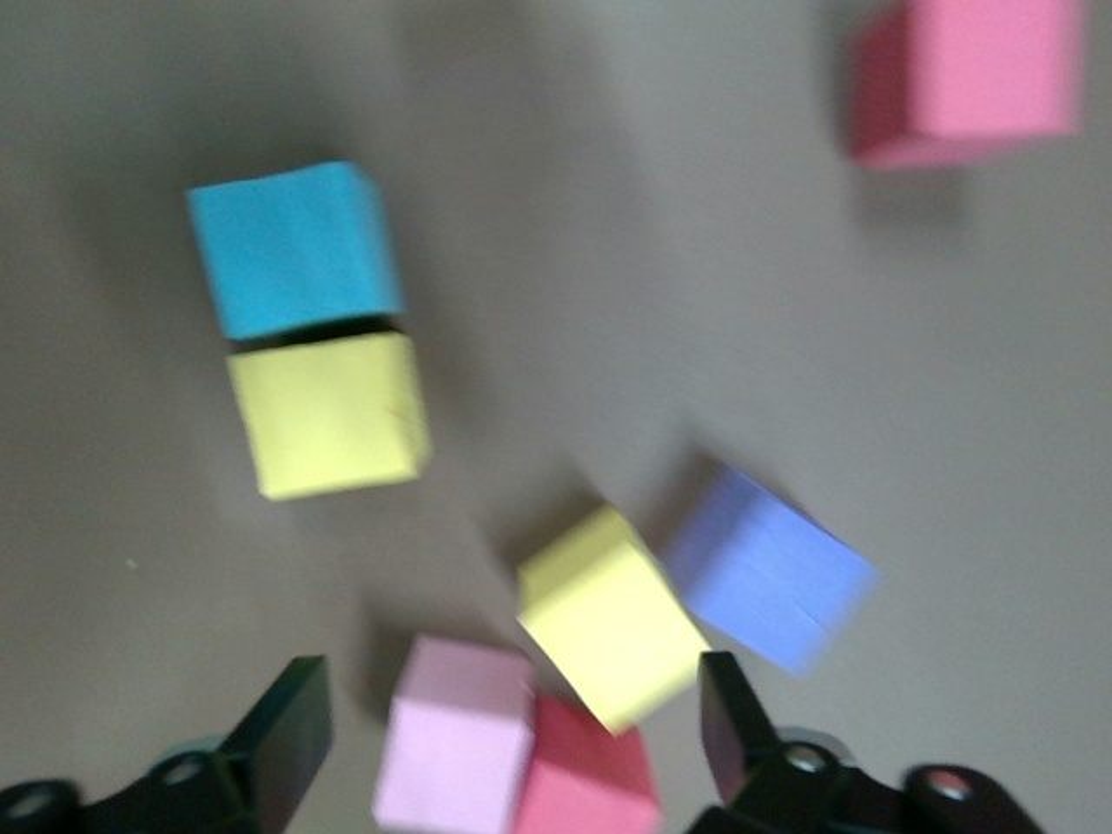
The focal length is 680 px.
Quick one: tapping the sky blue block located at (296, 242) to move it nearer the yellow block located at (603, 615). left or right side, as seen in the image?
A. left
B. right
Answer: A.
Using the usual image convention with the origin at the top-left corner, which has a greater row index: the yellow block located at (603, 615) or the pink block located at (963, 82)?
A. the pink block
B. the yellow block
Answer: B.
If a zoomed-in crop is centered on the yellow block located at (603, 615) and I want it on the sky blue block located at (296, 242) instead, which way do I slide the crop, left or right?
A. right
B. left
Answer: B.
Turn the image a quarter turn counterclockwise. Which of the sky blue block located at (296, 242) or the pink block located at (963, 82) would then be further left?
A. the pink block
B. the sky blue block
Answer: A.
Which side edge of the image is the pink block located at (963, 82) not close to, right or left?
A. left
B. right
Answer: A.
